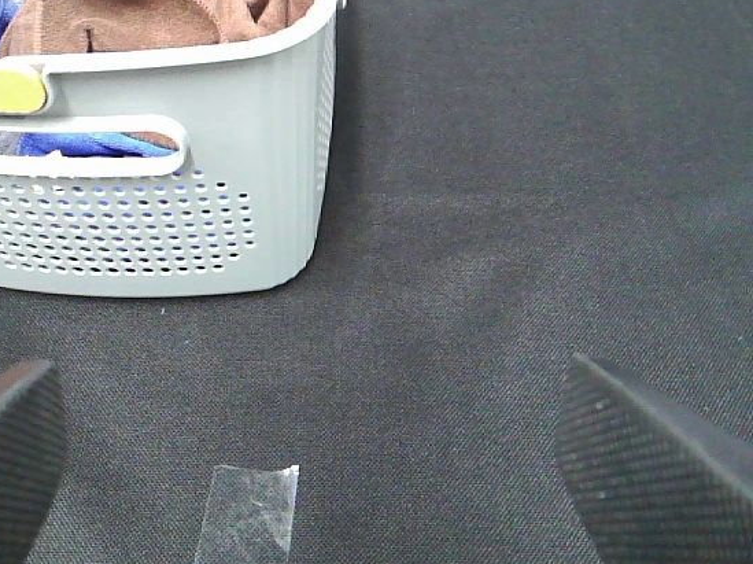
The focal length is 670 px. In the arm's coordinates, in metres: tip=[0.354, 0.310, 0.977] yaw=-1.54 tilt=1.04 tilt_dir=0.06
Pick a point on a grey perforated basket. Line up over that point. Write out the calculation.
Grey perforated basket: at (151, 212)
Spot straight below the gripper: below the picture
Error right in the picture ≈ -0.086 m
Error up in the picture ≈ 0.177 m
Picture right, in the arm's axes = (cos(yaw), sin(yaw)) = (cos(-1.54), sin(-1.54)) = (0.031, -1.000)
Picture up, in the arm's axes = (-sin(yaw), cos(yaw)) = (1.000, 0.031)
Move = error right * picture right + error up * picture up = -0.086 * (0.031, -1.000) + 0.177 * (1.000, 0.031) = (0.174, 0.091) m
Goal = tip + move = (0.354, 0.310) + (0.174, 0.091) = (0.528, 0.401) m
Distance to move = sqrt(0.174^2 + 0.091^2) = 0.196 m
Lined up already (within 0.02 m)? 0.196 >= 0.02, so no
